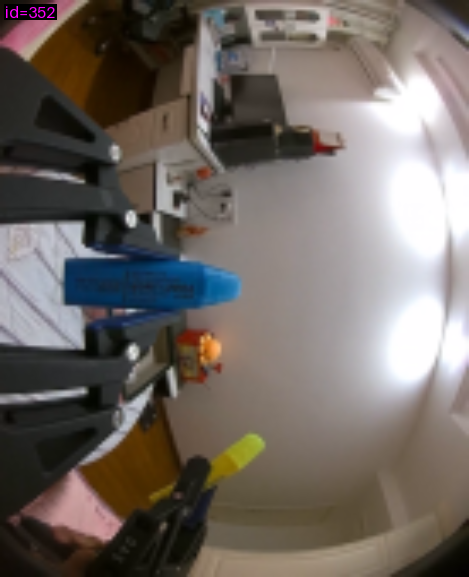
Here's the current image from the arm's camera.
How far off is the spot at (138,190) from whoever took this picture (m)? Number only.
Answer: 1.12
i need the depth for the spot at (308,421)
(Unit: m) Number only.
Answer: 1.53
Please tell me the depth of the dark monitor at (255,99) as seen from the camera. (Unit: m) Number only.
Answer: 1.13
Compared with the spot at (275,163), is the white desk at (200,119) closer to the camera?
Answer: Yes
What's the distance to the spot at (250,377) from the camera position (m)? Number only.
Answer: 1.56
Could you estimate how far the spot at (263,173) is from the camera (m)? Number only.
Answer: 1.35
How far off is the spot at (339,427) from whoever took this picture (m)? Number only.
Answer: 1.48
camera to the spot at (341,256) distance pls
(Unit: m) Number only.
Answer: 1.33
